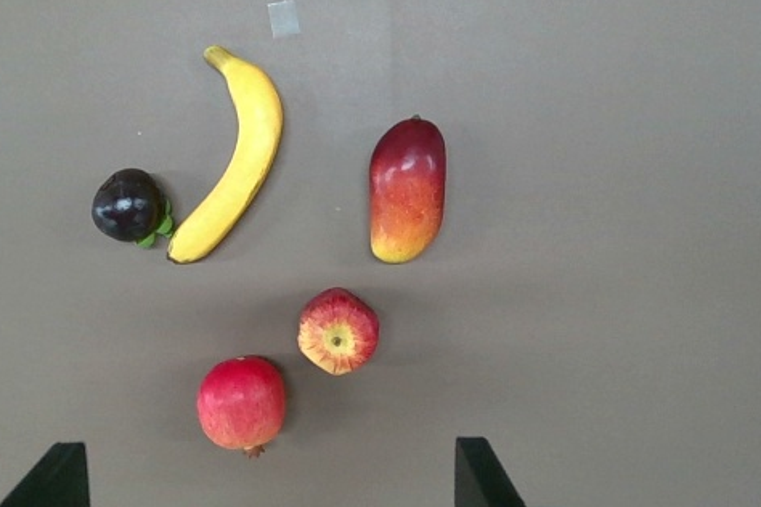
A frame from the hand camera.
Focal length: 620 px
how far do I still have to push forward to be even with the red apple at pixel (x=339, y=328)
roughly 345 mm
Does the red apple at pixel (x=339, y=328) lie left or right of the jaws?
right
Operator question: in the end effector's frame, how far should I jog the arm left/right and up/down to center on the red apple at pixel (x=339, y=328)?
right by 30 mm, then down by 58 mm
